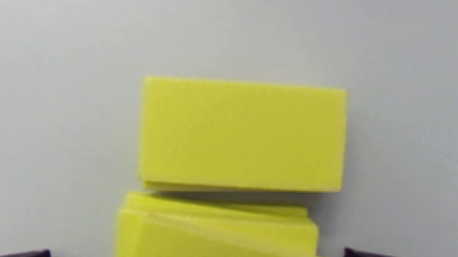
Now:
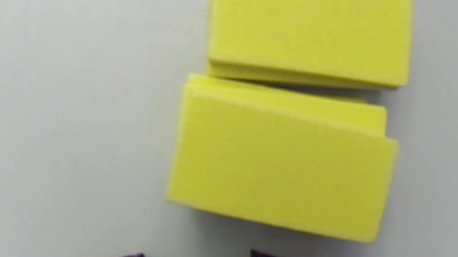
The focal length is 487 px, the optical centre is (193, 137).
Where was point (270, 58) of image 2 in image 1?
[197, 172]
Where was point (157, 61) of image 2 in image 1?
[100, 161]
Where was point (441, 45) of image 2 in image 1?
[391, 132]
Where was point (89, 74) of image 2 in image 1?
[38, 173]
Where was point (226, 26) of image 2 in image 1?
[154, 142]
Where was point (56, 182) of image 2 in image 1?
out of view
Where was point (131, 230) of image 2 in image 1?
out of view
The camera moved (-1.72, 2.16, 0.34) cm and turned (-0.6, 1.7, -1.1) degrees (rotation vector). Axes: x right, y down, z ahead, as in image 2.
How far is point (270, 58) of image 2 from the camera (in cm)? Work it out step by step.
In image 1: (197, 172)
Lens distortion: small
With the camera's turn undone = (197, 172) rotated by (0.6, -1.7, 1.1) degrees = (182, 167)
Disparity in y = 167 - 58 = 109 px
Pixels from centre = 167 - 137 = 30 px
Depth = (focal length * move down - pixels from centre * move ahead) / disparity = (487 * 2.16 - 30 * 0.34) / 109 = (1051.92 - 10.2) / 109 = 1041.72 / 109 = 9.6 cm
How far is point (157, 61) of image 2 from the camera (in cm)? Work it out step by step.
In image 1: (100, 161)
Lens distortion: small
With the camera's turn undone = (100, 161) rotated by (0.6, -1.7, 1.1) degrees = (85, 154)
Disparity in y = 154 - 61 = 93 px
Pixels from centre = 154 - 137 = 17 px
Depth = (focal length * move down - pixels from centre * move ahead) / disparity = (487 * 2.16 - 17 * 0.34) / 93 = (1051.92 - 5.78) / 93 = 1046.14 / 93 = 11.2 cm
